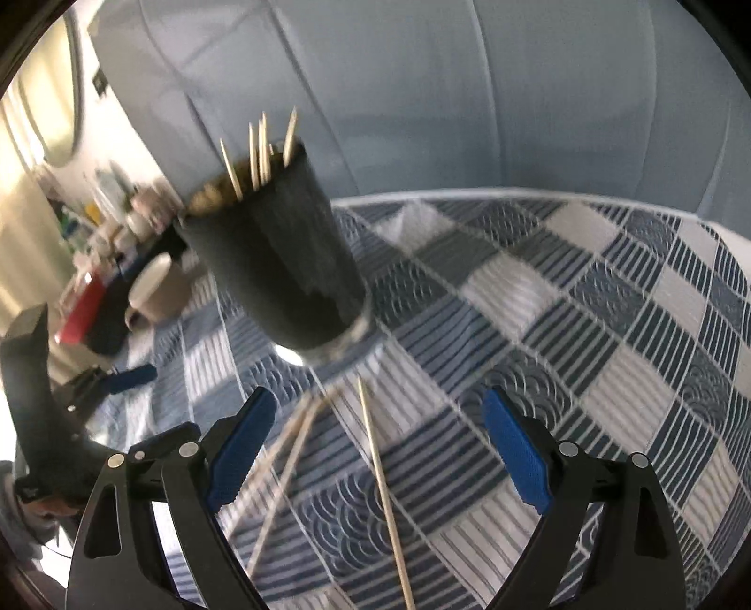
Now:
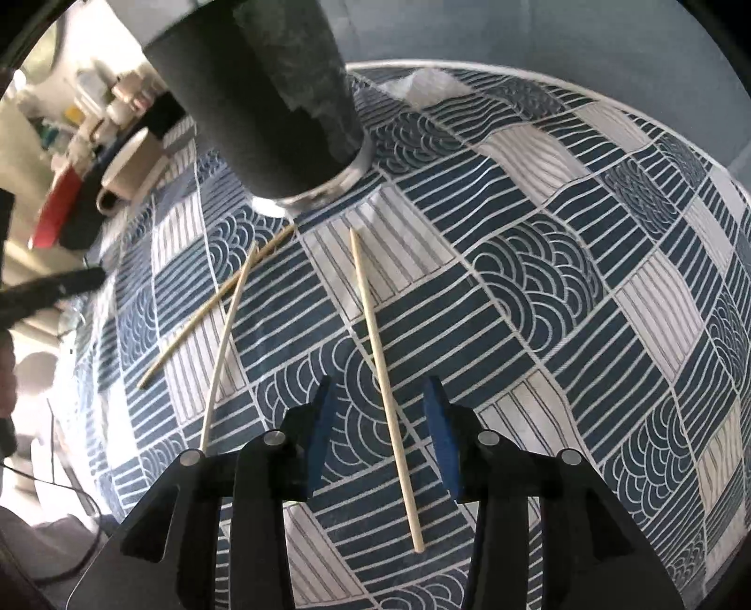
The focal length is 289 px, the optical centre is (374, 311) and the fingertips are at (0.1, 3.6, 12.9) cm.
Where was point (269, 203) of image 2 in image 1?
[290, 353]
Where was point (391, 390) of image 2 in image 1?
[393, 508]
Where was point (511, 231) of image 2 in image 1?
[489, 371]
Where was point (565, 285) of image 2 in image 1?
[534, 408]
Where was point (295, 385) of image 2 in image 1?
[327, 504]
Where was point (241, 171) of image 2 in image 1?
[265, 330]
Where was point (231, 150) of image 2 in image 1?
[256, 318]
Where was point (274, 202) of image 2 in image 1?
[295, 352]
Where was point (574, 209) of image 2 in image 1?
[544, 333]
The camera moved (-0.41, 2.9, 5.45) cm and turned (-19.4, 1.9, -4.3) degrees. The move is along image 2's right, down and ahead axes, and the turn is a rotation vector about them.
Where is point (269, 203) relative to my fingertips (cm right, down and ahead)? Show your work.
Same point in image 1: (290, 353)
Lens distortion: too large to triangulate
Depth ≈ 20.2 cm
Right of the camera ≈ -8.2 cm
Down from the camera ≈ -8.3 cm
From the fingertips = (right, down, depth) − fingertips = (-8.2, -8.3, 20.2) − (0.1, 3.6, 12.9) = (-8.3, -11.9, 7.3) cm
Is that point where the fingertips would close? no
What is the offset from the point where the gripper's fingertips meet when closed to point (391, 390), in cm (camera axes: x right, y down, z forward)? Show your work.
Same point in image 1: (393, 508)
Lens distortion: too large to triangulate
Depth ≈ 14.5 cm
Right of the camera = (x − centre x) × depth / focal length = (391 − 374) × 14.5 / 289 = 0.9 cm
Down from the camera = (y − centre y) × depth / focal length = (390 − 311) × 14.5 / 289 = 4.0 cm
From the fingertips = (right, down, depth) − fingertips = (0.9, 4.0, 14.5) − (0.1, 3.6, 12.9) = (0.8, 0.4, 1.6) cm
Is that point where the fingertips would close? maybe
